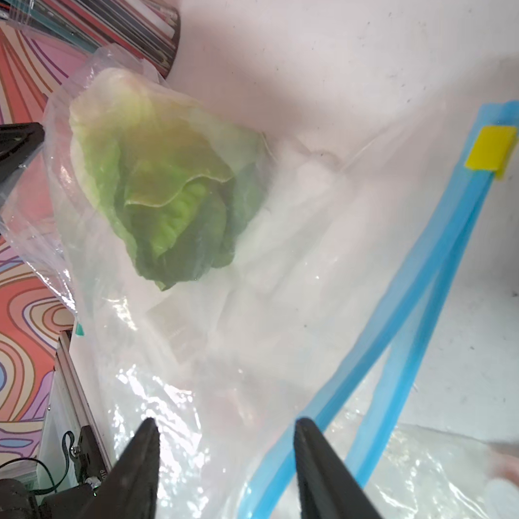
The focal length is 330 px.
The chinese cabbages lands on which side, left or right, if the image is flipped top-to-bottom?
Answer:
left
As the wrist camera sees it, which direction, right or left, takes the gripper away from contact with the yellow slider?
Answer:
left
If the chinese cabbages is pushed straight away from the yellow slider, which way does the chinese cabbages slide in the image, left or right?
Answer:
left
